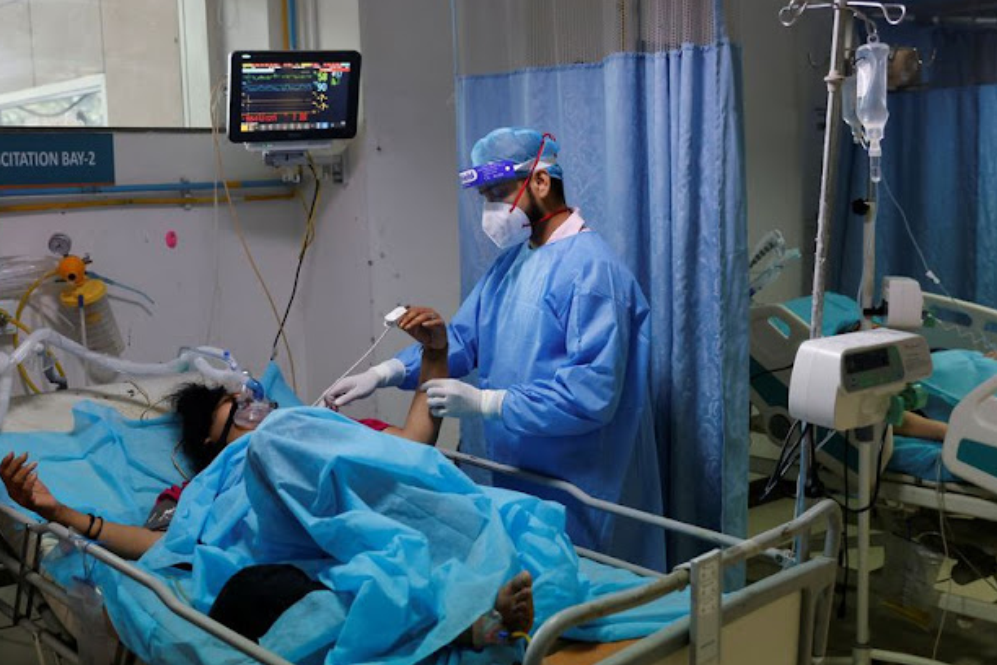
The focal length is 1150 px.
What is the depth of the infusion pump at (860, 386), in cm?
249.8
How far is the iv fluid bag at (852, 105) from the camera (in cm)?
269.7
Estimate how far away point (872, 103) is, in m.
2.60
